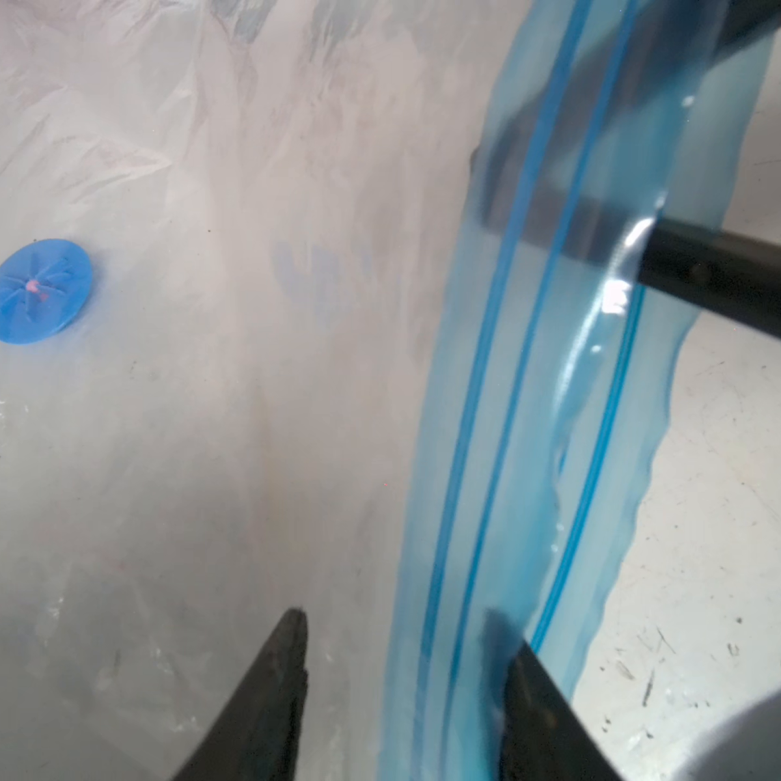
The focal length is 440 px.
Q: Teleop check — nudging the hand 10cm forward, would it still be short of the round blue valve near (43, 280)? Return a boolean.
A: True
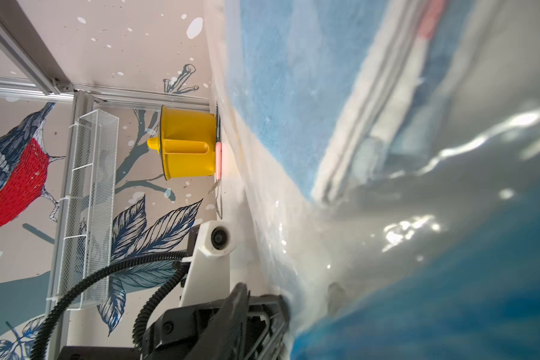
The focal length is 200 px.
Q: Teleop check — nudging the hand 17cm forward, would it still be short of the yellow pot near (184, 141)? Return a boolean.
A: True
